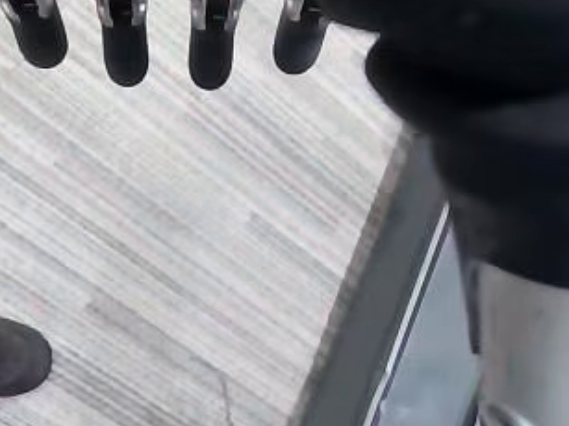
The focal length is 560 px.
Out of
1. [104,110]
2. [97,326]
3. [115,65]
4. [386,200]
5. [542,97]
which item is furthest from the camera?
[386,200]

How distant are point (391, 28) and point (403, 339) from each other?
51.3 cm

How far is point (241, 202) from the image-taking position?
654mm

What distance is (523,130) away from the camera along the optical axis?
68 mm

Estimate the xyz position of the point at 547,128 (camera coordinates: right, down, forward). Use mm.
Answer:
(28, -9, 67)

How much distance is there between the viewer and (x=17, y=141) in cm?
52.9

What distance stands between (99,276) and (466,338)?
36.5 cm

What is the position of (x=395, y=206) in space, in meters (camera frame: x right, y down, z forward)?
(0.136, -0.009, 0.746)

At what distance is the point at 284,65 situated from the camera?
0.627 ft

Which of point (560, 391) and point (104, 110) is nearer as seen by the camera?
point (560, 391)

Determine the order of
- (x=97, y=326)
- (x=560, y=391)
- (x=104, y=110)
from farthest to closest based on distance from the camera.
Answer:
(x=104, y=110)
(x=97, y=326)
(x=560, y=391)

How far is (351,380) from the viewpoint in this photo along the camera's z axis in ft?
1.918

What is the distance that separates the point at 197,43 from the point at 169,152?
454 millimetres

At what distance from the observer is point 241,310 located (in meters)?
0.622

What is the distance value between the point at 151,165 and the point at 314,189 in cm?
21.3

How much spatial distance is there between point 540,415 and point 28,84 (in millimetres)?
569

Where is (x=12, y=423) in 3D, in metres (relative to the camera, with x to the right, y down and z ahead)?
(-0.243, 0.189, 0.475)

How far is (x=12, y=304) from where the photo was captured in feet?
1.617

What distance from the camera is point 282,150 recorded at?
702 millimetres

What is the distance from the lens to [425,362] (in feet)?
1.838

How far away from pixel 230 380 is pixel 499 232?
1.800 ft

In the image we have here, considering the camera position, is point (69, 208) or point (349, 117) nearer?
point (69, 208)

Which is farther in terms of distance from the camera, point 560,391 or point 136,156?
point 136,156
